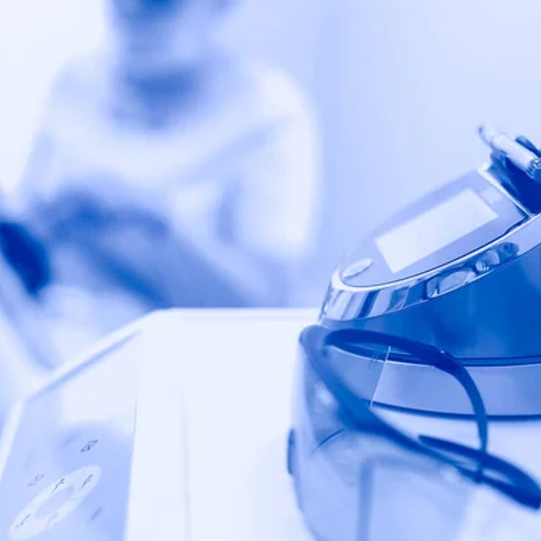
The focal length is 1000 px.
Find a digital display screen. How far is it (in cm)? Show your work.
Position in the image: (434, 229)
Edges: (381, 254), (485, 202)
Span in pixels = √((485 - 381)² + (254 - 202)²) = 116 px
Actual span ≈ 6.7 cm
Depth = focal length · actual span / span in pixels = 1000 · 6.7 / 116 = 57.8 cm
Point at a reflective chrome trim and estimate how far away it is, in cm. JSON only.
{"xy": [477, 260], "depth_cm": 52.5}
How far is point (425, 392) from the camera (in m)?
0.56
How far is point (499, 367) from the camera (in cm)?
55.9
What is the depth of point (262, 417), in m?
0.60
